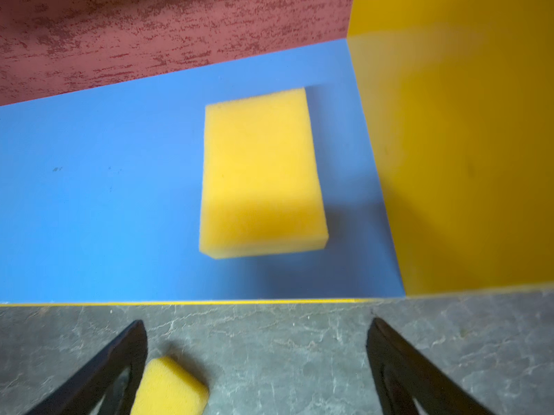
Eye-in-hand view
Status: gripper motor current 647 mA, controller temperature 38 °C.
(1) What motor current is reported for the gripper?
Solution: The reported gripper motor current is 647 mA.
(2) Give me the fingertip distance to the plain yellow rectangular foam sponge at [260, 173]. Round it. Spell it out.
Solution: eight centimetres
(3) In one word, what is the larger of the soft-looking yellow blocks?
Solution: Sponge
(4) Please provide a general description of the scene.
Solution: A yellow rectangular sponge rests on a flat blue surface, beside a large yellow panel on the right. Below, a smaller yellow block lies on a mottled grey surface near two dark gripper fingers. A reddish, textured surface is visible along the top.
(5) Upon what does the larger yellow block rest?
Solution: On the flat blue surface.
